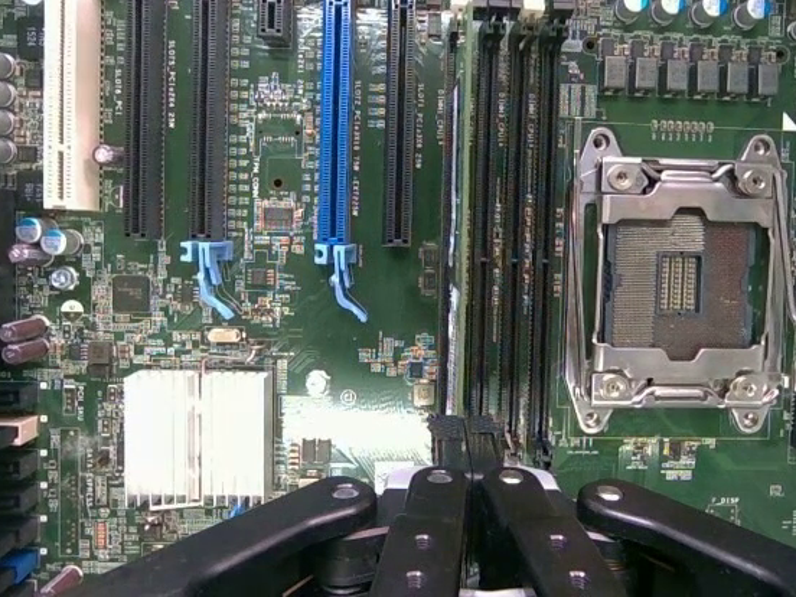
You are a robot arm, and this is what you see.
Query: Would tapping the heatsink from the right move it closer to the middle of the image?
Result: no
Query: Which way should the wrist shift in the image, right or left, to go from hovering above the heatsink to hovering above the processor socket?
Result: right
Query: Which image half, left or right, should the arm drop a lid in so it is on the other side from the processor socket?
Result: left
